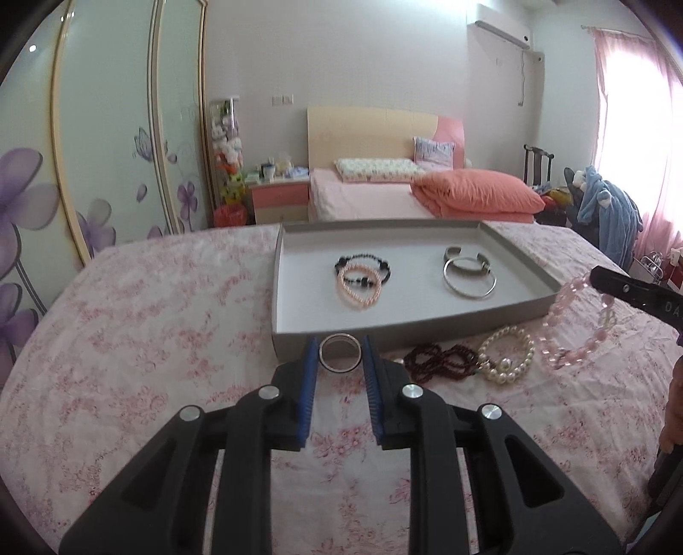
Point to a grey tray. -> [525, 305]
